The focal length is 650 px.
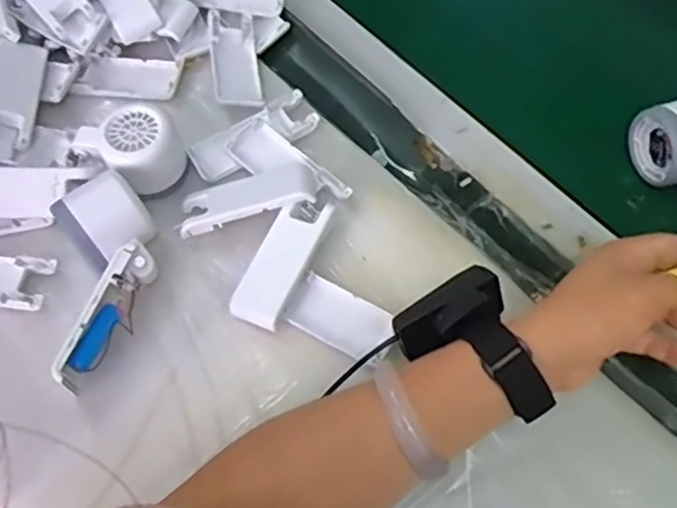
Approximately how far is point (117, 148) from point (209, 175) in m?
0.072

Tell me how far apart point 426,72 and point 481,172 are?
131 mm

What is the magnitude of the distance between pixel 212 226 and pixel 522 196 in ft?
0.774

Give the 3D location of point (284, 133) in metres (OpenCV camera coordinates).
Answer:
(-0.044, -0.098, 0.532)

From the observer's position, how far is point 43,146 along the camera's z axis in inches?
21.20

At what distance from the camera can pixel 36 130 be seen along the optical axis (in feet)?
1.762

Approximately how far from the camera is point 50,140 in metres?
0.537

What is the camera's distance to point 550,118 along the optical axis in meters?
0.569

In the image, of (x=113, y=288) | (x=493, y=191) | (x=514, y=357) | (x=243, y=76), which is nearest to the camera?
(x=514, y=357)

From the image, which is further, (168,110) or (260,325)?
(168,110)

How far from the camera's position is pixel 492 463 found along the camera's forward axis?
40.8 centimetres

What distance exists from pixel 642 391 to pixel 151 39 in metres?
0.478

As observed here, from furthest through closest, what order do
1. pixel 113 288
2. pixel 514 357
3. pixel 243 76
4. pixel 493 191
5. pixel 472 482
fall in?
pixel 243 76
pixel 493 191
pixel 113 288
pixel 472 482
pixel 514 357

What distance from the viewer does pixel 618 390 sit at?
16.49 inches

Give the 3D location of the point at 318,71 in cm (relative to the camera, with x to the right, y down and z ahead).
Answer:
(-1.8, -16.0, 57.0)

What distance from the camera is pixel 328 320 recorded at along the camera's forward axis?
0.443 m

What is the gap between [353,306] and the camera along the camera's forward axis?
1.459ft

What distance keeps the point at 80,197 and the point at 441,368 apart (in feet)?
0.916

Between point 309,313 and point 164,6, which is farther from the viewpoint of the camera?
point 164,6

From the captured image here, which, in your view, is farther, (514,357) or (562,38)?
(562,38)

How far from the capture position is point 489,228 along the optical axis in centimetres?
49.4

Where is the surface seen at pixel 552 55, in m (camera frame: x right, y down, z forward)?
(0.184, -0.170, 0.558)

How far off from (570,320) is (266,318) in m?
0.195
